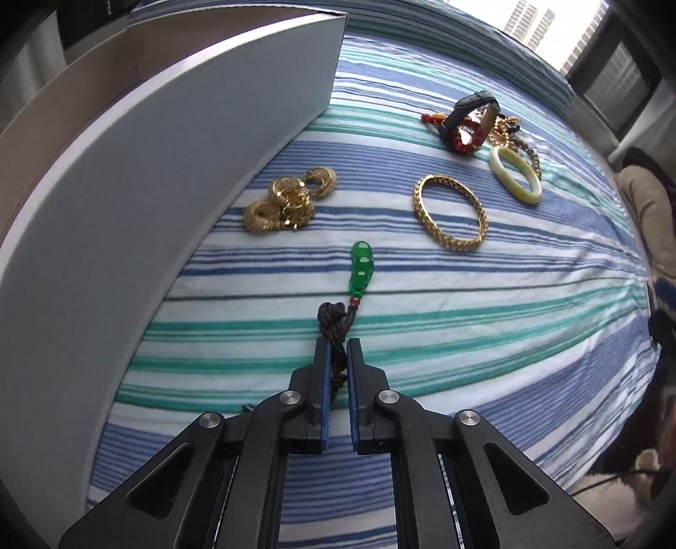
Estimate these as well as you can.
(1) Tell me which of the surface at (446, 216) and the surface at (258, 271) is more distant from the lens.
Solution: the surface at (446, 216)
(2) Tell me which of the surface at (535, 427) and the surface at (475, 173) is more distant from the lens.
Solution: the surface at (475, 173)
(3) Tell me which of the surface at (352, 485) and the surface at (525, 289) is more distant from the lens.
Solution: the surface at (525, 289)
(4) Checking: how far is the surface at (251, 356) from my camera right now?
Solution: 12.3 centimeters
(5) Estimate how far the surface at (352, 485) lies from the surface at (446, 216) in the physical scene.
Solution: 18.7 centimeters
